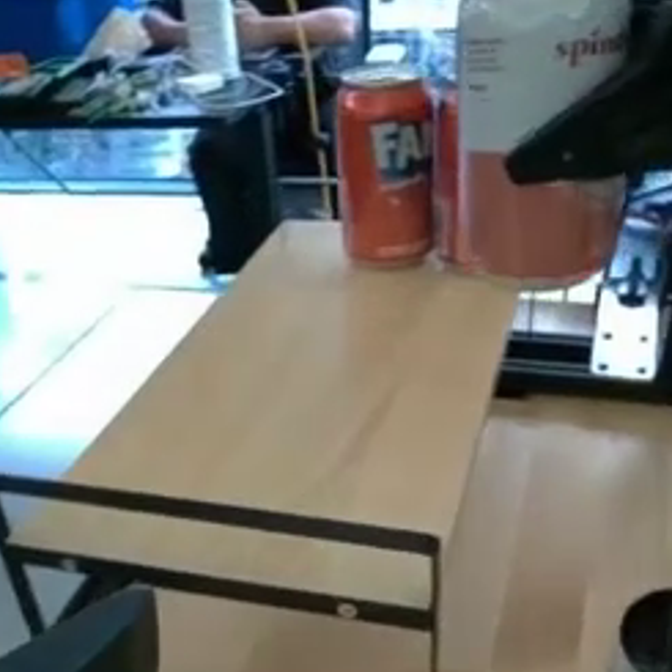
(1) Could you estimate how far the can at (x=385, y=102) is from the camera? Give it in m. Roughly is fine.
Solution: 0.55
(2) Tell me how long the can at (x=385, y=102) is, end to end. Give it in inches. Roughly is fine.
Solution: 5
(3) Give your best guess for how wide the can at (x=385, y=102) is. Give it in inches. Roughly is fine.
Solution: 2
